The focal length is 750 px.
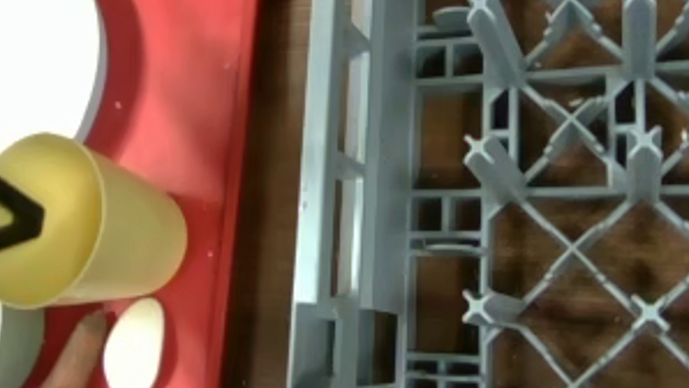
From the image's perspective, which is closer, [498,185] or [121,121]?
[498,185]

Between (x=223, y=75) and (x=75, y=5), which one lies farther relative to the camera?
(x=75, y=5)

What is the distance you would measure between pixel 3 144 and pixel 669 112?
0.367m

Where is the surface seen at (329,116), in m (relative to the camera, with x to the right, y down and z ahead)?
(-0.005, -0.028, 0.267)

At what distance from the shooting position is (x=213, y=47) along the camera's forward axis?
0.409m

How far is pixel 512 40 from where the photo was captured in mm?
291

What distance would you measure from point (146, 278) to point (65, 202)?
0.053 metres

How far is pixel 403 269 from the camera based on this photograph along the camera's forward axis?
333 mm

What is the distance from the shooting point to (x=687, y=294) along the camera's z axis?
11.89 inches

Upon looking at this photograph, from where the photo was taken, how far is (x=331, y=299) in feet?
0.875

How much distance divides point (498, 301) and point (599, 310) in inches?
2.05

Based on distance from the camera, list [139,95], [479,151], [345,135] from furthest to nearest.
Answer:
[139,95]
[345,135]
[479,151]

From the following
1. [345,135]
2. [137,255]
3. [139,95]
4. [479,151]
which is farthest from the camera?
[139,95]

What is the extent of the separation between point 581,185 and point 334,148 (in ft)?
0.384

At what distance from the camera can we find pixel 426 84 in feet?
1.136

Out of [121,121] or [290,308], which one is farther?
[121,121]

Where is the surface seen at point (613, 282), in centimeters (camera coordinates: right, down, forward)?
(11.2, 3.7, 31.2)

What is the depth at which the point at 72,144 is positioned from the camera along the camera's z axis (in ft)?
1.072

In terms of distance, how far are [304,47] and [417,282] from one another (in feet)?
0.451

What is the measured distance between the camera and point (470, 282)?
1.086 ft

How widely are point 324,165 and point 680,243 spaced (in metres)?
0.153

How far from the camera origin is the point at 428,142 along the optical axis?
0.351 meters

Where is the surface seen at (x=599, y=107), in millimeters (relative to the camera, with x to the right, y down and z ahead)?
(108, -37, 316)
